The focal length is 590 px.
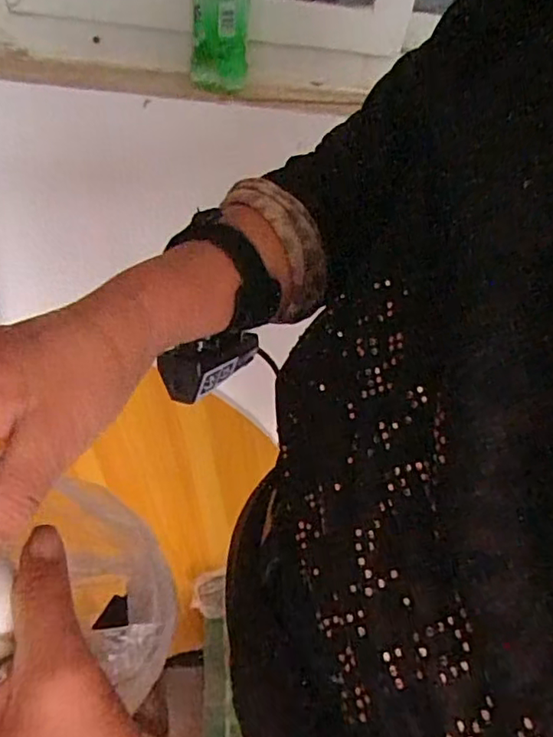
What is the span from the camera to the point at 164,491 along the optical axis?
4.173 feet

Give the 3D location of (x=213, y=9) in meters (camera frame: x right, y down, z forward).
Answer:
(-0.075, -0.427, 0.665)

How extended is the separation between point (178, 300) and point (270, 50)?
592mm

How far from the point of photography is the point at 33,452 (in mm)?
222

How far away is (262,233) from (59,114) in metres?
0.47

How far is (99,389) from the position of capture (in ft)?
0.80

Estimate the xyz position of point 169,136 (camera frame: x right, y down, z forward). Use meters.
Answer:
(-0.136, -0.296, 0.722)

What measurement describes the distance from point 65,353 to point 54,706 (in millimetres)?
125

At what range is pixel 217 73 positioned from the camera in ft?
2.37

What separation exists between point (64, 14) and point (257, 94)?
0.25m

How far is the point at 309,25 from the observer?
0.75 metres

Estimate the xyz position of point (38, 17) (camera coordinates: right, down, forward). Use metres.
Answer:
(-0.281, -0.415, 0.650)

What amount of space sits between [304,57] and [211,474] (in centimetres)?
87.6

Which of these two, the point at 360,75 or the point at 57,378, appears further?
the point at 360,75

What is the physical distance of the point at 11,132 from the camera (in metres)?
0.67

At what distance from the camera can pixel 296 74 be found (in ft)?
2.51

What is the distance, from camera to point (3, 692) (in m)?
0.21

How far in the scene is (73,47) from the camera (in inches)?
27.21

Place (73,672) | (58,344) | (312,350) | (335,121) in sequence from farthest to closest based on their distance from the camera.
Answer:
1. (335,121)
2. (312,350)
3. (58,344)
4. (73,672)

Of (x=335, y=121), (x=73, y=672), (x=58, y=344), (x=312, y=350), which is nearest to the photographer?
(x=73, y=672)

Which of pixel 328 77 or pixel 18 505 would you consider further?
pixel 328 77

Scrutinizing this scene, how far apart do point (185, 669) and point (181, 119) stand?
4.821 feet
